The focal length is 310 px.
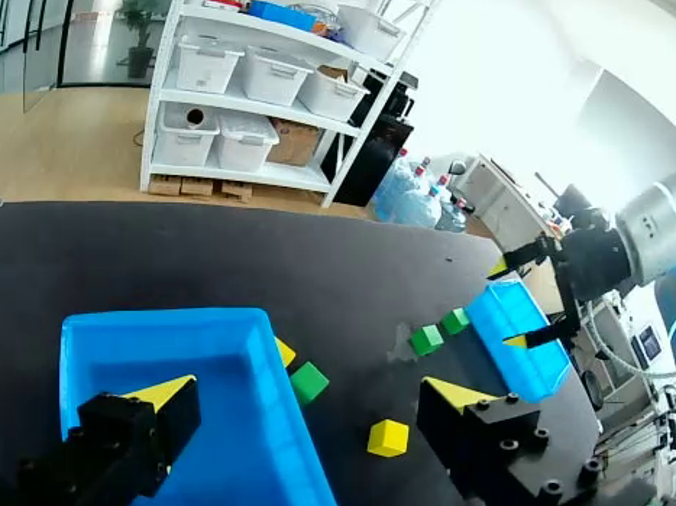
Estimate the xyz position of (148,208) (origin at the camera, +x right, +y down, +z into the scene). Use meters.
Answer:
(-0.248, -0.062, 0.344)

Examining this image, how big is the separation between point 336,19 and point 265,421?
172.5 centimetres

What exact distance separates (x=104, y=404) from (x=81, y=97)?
291.3 centimetres

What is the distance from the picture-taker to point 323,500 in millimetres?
161

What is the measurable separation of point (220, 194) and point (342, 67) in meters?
1.090

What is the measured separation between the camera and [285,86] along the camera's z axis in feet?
4.135

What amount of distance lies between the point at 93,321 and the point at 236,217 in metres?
0.267

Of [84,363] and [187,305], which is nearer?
[84,363]

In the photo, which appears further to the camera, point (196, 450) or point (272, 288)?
point (272, 288)

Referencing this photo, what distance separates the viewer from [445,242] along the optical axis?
2.262ft

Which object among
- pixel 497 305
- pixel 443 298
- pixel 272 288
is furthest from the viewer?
pixel 443 298

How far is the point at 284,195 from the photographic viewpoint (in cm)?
179.7

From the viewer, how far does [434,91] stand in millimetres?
2236

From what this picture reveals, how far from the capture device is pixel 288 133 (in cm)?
158.6

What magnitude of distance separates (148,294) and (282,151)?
1.527 metres

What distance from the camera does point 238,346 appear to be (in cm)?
26.1

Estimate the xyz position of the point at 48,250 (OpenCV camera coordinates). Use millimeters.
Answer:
(-327, -9, 230)

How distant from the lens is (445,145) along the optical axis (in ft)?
8.730

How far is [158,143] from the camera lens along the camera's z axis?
1.255 m

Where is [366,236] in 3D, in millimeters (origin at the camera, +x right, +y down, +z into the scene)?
(51, -29, 535)

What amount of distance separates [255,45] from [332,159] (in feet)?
2.813

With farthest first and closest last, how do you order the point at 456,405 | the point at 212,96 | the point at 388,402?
the point at 212,96 > the point at 388,402 > the point at 456,405

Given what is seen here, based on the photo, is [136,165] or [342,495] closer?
[342,495]
